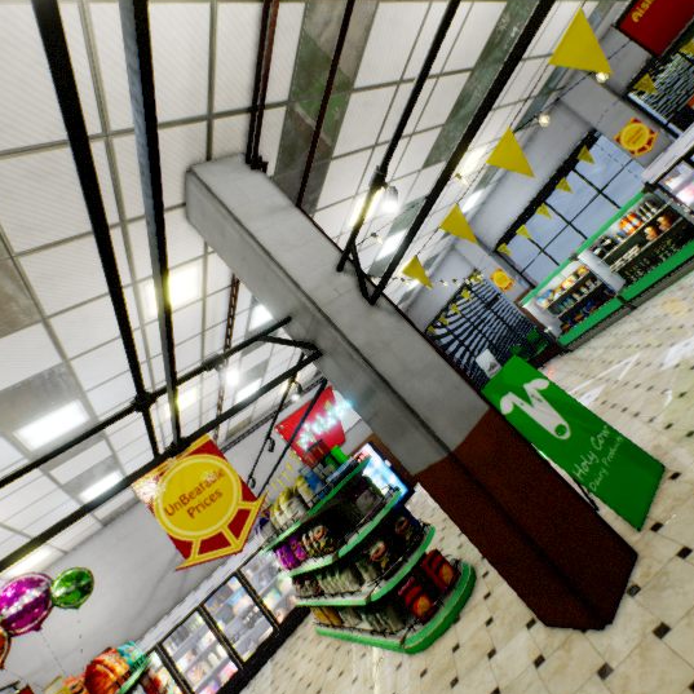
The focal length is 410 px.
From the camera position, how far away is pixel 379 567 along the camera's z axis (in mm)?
4893

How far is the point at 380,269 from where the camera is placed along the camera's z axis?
1038 centimetres

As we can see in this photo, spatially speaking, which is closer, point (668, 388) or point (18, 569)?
point (668, 388)

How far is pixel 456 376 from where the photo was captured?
355 cm

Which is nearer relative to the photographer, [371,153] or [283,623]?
[371,153]

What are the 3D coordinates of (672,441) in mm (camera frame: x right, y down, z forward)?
(3298, 950, 4085)

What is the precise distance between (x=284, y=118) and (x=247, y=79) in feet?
2.24

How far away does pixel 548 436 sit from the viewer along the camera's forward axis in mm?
3836

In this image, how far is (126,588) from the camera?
10.4 m

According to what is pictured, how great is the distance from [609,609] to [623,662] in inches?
15.5

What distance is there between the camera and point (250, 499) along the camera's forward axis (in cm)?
296

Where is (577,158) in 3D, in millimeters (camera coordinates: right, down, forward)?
(5718, -4693, 9961)

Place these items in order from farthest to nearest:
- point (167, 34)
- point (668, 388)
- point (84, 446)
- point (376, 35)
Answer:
1. point (84, 446)
2. point (668, 388)
3. point (376, 35)
4. point (167, 34)

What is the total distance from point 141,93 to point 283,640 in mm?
11820

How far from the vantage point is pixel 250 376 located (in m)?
9.73

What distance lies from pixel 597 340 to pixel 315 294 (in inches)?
383

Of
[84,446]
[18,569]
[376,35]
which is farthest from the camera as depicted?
[18,569]

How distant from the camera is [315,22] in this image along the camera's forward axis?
11.8 ft

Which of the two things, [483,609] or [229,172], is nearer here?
[229,172]

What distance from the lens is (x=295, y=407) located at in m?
14.0

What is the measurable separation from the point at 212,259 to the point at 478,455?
12.8ft

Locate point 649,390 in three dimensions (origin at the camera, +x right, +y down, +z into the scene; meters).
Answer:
(4.13, 0.59, 5.50)

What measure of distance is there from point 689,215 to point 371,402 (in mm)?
9892
